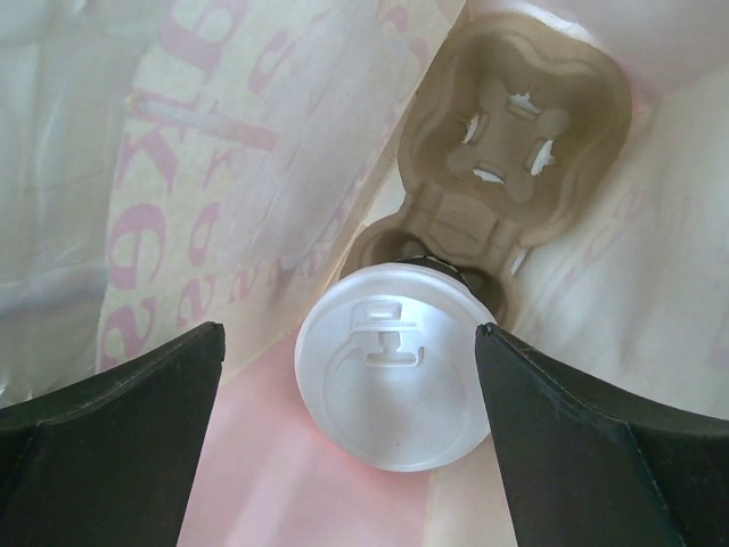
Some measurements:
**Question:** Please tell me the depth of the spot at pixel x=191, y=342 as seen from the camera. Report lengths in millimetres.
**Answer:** 124 mm

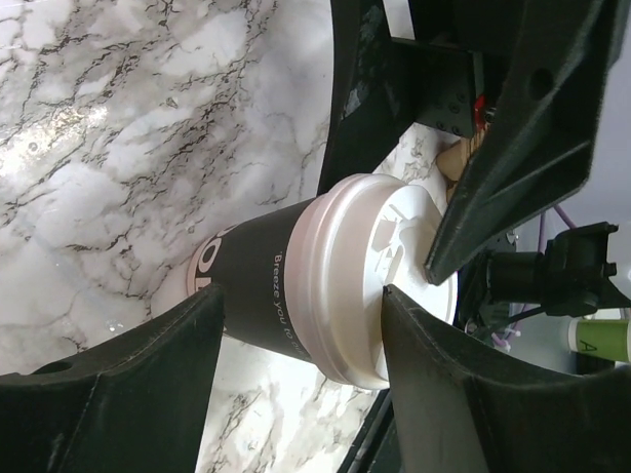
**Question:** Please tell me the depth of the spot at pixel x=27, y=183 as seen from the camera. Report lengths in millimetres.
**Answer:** 172 mm

